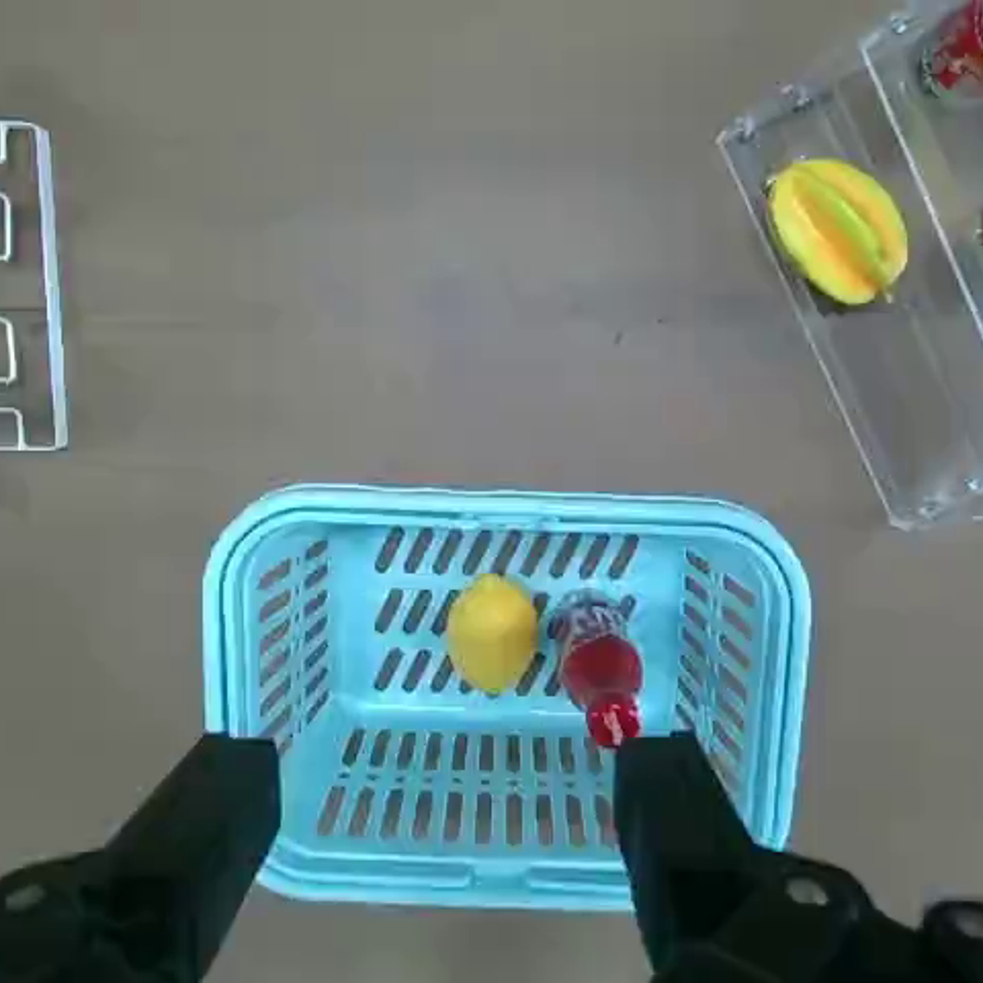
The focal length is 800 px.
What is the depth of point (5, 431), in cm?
58.1
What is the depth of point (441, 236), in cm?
56.0
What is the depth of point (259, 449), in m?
0.584
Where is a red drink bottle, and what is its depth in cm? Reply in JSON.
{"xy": [596, 664], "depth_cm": 47.0}
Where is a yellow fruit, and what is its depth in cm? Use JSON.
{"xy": [492, 631], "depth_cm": 54.7}
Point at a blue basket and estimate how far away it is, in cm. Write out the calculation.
Location: (746, 615)
Edge pixels: (204, 688), (806, 710)
Size in pixels = sqrt((806 - 204)**2 + (710 - 688)**2) = 602 px
Actual size ~ 32.2 cm
Distance = focal length * actual size / size in pixels = 800 * 32.2 / 602 = 42.8 cm
